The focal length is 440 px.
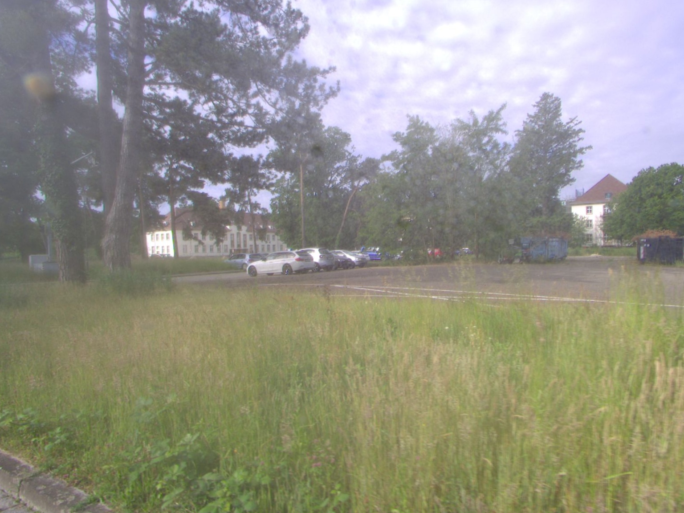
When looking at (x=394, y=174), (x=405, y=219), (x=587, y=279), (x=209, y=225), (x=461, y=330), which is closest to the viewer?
(x=461, y=330)

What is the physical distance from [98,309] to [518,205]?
26826 mm

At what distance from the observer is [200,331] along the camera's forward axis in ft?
15.5

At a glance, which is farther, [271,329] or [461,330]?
[271,329]

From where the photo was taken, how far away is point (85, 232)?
14398 millimetres

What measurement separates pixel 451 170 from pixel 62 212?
27.0 meters

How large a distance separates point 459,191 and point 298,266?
11459mm

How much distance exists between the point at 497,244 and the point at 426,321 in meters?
26.2

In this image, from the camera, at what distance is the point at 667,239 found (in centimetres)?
2465

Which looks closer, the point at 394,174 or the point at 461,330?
the point at 461,330

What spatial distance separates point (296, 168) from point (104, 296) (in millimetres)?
10766

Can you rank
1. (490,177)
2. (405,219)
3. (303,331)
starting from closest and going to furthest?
(303,331) < (490,177) < (405,219)

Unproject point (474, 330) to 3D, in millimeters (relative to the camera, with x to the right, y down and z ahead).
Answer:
(1426, 762, 4614)

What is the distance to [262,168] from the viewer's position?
59.8 ft

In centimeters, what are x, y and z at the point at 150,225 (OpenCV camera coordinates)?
(-3412, -526, 8058)

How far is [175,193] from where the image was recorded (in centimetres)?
4073

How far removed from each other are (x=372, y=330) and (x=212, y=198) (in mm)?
43161

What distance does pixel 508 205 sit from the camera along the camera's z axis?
1127 inches

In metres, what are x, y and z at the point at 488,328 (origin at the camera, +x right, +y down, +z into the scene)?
(1.71, 0.80, 4.98)

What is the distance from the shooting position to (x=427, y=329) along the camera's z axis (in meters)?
4.97

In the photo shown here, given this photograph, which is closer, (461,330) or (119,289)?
(461,330)

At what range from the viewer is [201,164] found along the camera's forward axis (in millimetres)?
17744

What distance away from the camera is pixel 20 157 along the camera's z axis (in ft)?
119
